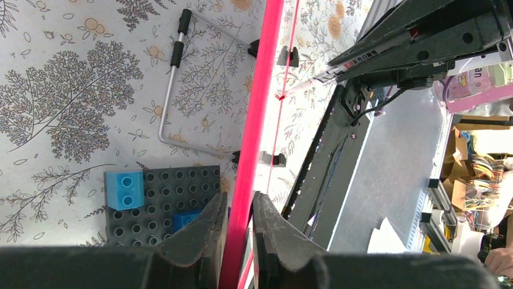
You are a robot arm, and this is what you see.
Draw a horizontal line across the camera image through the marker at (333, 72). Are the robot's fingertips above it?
No.

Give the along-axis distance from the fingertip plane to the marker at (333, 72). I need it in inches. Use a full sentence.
Ignoring sideways offset, the marker at (333, 72) is ahead of the fingertips along the gripper's pointing direction by 6 inches.

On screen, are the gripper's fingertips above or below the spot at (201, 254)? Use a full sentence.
The gripper's fingertips appear above the spot at (201, 254) in the picture.

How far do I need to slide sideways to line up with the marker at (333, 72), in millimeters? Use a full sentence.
Relative to the jaws, the side-to-side position of the marker at (333, 72) is 83 millimeters right.

